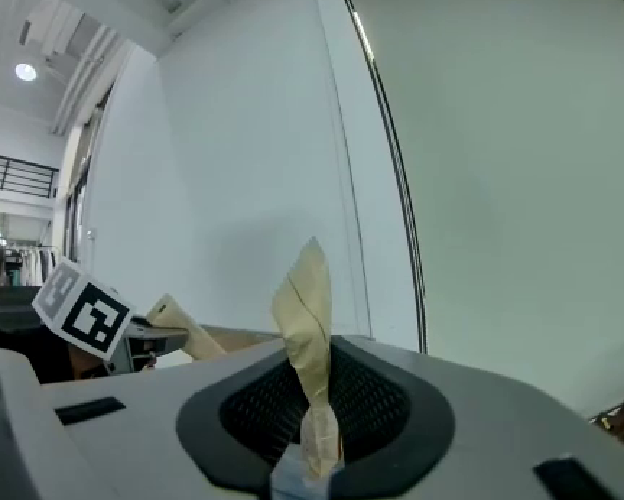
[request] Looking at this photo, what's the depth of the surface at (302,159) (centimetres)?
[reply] 54.6 centimetres, roughly.
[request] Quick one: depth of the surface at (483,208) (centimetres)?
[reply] The surface at (483,208) sits about 48.8 centimetres away.
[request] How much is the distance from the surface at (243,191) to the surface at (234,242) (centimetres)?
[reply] Looks like 15.2 centimetres.
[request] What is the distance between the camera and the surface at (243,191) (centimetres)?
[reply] Estimated at 62.4 centimetres.
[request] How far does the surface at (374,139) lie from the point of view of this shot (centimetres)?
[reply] About 43.7 centimetres.
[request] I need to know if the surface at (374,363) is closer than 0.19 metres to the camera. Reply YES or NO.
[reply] YES
